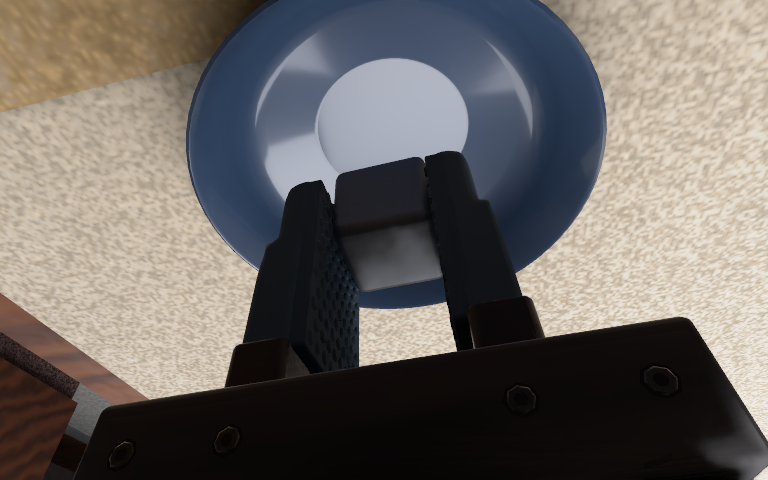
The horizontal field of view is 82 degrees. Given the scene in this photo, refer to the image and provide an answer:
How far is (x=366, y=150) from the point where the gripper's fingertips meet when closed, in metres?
0.12

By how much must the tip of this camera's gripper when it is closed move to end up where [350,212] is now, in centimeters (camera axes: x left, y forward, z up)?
(1.0, -1.2, 0.1)

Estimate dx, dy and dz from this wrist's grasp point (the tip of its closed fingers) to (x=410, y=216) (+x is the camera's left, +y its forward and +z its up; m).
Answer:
(-0.006, -0.018, -0.001)

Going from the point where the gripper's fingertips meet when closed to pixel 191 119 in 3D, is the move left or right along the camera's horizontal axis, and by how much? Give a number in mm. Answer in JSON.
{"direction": "left", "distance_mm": 75}

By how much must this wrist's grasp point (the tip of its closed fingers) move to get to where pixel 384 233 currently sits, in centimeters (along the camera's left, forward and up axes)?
(0.1, -1.6, -0.5)

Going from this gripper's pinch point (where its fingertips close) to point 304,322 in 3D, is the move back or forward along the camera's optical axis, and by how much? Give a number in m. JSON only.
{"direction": "back", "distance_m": 0.044}

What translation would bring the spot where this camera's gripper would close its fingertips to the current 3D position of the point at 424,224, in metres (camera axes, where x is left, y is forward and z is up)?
(-0.009, -0.017, -0.003)

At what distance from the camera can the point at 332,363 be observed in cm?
9.6

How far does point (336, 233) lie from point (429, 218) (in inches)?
0.98

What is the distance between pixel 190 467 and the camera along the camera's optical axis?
0.06 meters

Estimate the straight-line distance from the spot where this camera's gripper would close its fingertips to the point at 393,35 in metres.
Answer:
0.10

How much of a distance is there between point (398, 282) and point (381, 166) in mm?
35

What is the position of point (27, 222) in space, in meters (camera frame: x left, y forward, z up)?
(0.218, 0.268, 0.011)

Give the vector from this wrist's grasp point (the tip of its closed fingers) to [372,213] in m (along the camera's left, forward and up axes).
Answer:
(0.004, -0.015, 0.000)

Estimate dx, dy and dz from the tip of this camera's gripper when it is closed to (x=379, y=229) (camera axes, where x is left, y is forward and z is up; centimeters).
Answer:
(0.2, -1.6, -0.4)

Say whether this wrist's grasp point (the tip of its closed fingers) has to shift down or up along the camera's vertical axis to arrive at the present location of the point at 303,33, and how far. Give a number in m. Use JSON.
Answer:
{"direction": "up", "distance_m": 0.080}

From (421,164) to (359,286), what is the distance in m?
0.04

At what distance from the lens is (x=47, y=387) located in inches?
33.22

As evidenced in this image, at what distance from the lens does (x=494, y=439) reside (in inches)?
2.24

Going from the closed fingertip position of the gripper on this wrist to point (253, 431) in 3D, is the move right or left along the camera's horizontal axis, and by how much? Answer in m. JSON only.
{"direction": "left", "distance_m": 0.021}
